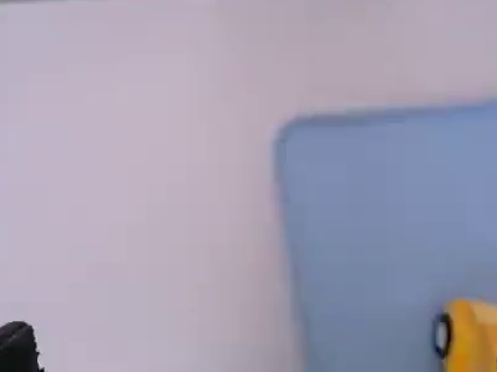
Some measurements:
Q: Left or right: which way must the jaws travel to line up with the blue tray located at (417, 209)?
A: Right
Q: how far r the fingers from the black wheel located at (442, 327)
Roughly is fine.
A: About 26 centimeters
Q: how far forward must the claw go to be level with the blue tray
Roughly is fine.
A: About 25 centimeters
